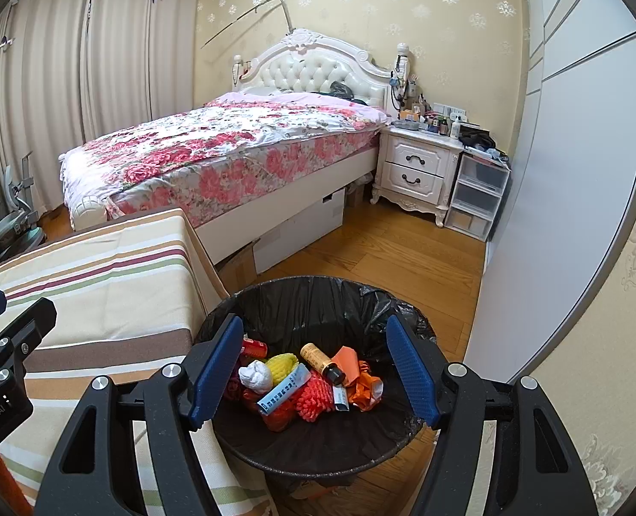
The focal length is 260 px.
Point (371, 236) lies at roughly 150.4 cm from the camera.
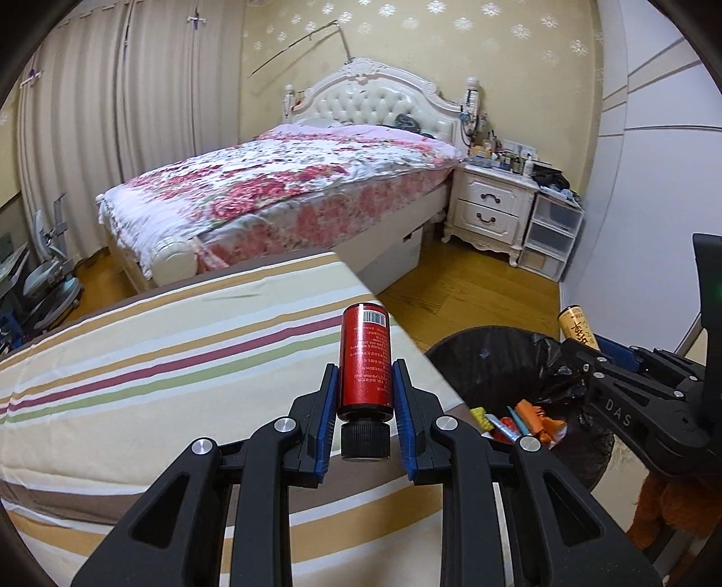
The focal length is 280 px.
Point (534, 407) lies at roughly 32.0 cm from the camera.
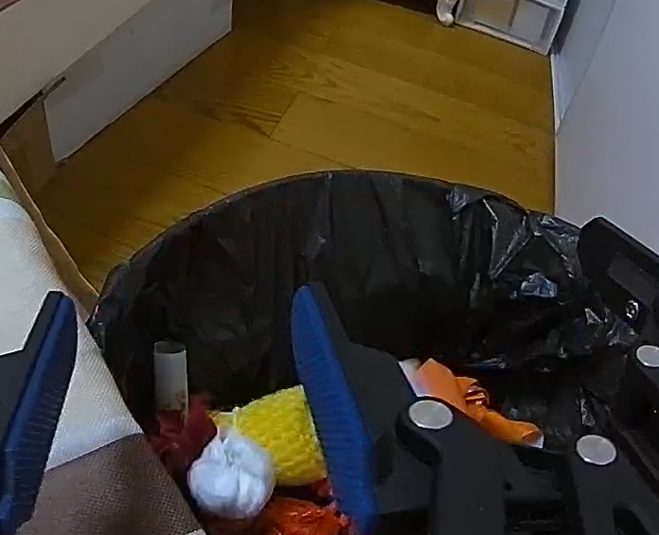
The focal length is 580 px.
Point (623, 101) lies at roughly 91.5 cm from the camera.
